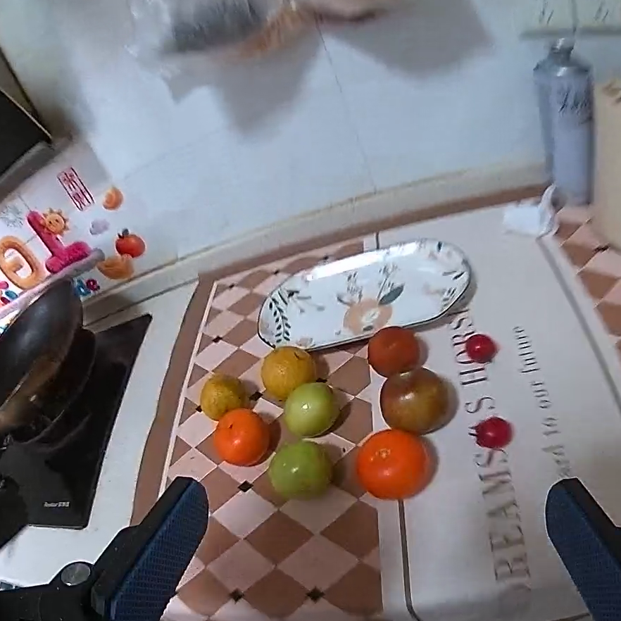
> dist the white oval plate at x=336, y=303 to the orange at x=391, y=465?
0.273 m
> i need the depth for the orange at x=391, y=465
0.369 m
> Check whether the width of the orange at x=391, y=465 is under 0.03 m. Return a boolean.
False
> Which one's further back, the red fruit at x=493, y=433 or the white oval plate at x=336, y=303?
The white oval plate
